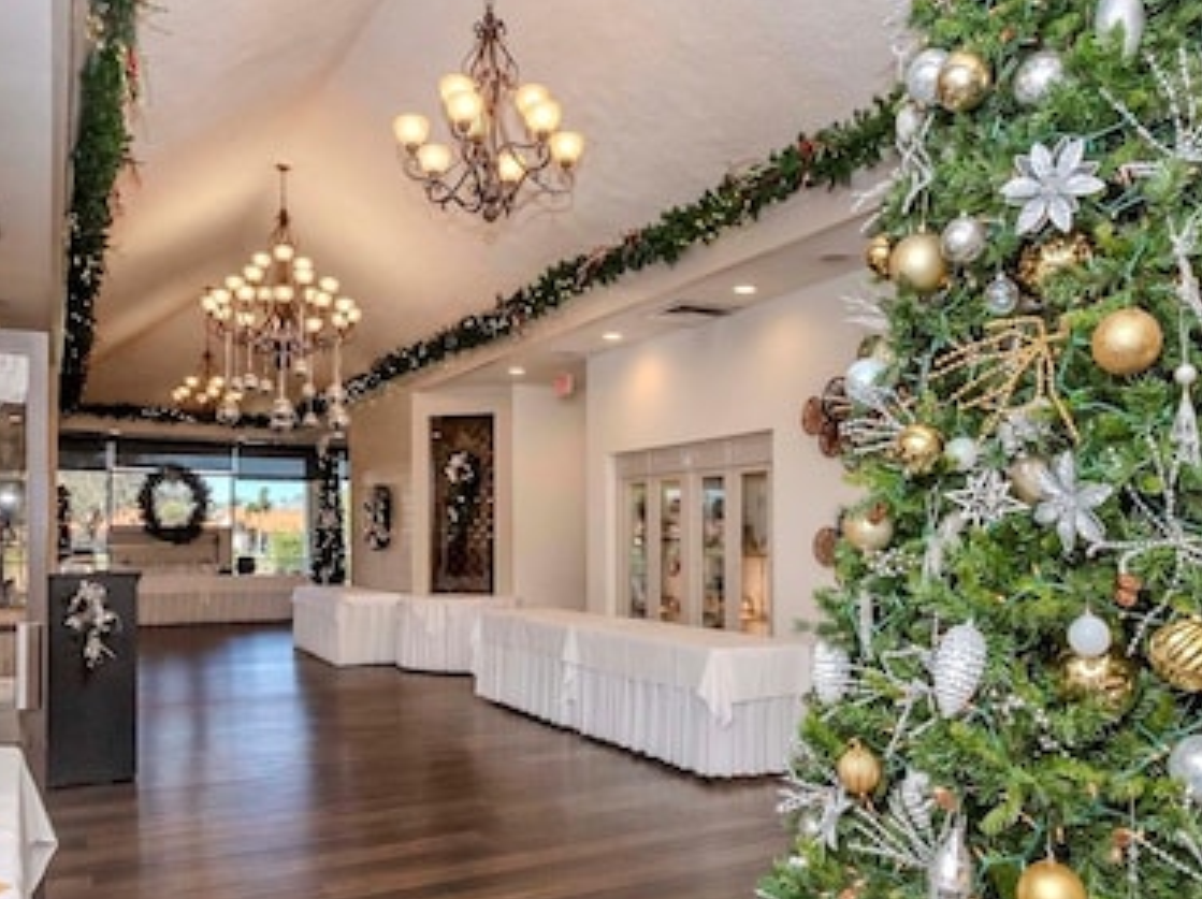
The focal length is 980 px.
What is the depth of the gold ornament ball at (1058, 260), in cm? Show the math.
Opposite edges: (1017, 279), (1087, 239)
True size ≈ 12.5 cm
Apparent size = √((1087 - 1017)² + (279 - 239)²) = 81 px
Distance = focal length × true size / apparent size = 980 × 12.5 / 81 = 151.2 cm
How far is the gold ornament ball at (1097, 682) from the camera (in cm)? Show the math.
Opposite edges: (1062, 682), (1133, 682)
True size ≈ 10.0 cm
Apparent size = 1133 - 1062 = 71 px
Distance = focal length × true size / apparent size = 980 × 10.0 / 71 = 138.0 cm
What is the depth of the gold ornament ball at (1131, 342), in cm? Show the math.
Opposite edges: (1090, 343), (1163, 343)
True size ≈ 10.3 cm
Apparent size = 1163 - 1090 = 73 px
Distance = focal length × true size / apparent size = 980 × 10.3 / 73 = 138.3 cm
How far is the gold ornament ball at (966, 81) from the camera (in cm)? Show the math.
Opposite edges: (960, 51), (960, 112)
True size ≈ 10.1 cm
Apparent size = 112 - 51 = 61 px
Distance = focal length × true size / apparent size = 980 × 10.1 / 61 = 162.3 cm
